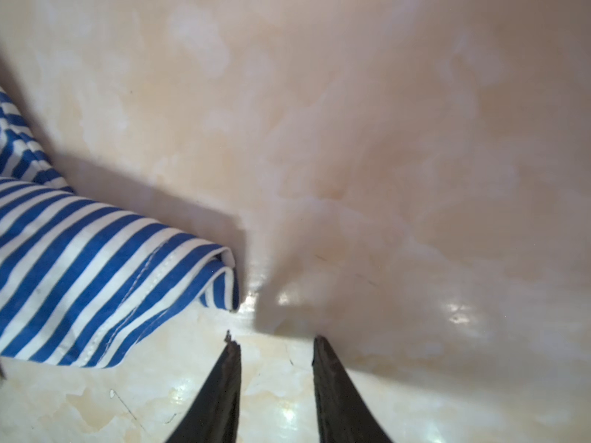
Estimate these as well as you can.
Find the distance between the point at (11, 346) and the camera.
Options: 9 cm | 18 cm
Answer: 9 cm
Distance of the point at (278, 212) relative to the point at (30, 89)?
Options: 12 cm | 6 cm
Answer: 12 cm
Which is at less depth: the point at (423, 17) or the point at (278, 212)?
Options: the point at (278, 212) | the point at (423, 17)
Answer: the point at (423, 17)
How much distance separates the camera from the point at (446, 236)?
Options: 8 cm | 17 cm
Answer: 8 cm
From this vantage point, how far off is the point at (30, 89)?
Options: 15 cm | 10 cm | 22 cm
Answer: 10 cm
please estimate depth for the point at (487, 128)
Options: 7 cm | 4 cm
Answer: 7 cm
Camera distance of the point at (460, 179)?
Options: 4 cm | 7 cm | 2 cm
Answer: 7 cm
